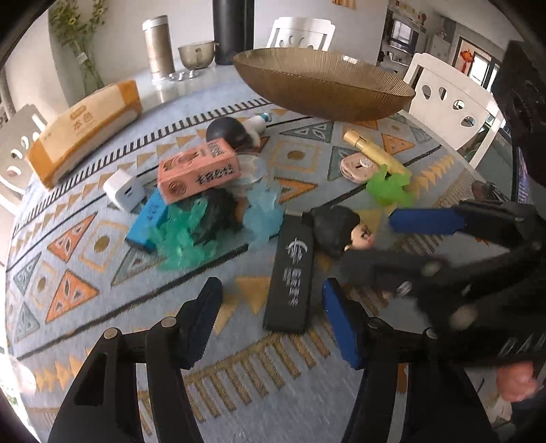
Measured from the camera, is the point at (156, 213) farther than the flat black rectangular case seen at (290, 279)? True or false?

True

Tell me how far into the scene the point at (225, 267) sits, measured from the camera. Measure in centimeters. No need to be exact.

13 cm

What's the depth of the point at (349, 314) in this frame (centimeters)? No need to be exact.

8 cm

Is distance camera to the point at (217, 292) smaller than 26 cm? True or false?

True

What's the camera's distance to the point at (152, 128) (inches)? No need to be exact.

9 in

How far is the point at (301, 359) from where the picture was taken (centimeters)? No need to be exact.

10 cm

